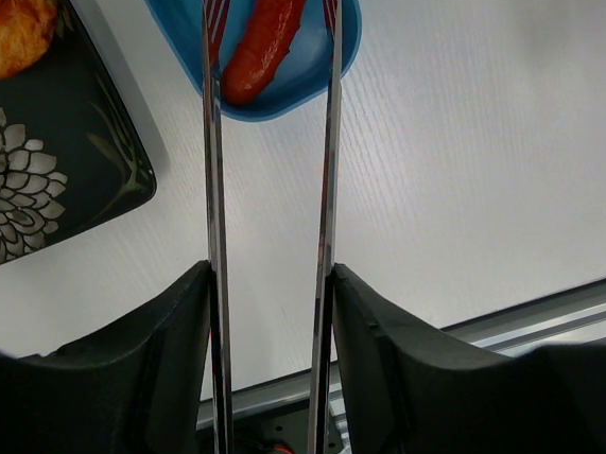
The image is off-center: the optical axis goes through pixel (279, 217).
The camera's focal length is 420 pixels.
<question>where's the red sausage relative to the fingertips? xyz in mm, axes x right, y down, z forward</question>
<answer>[-5, -128, 88]</answer>
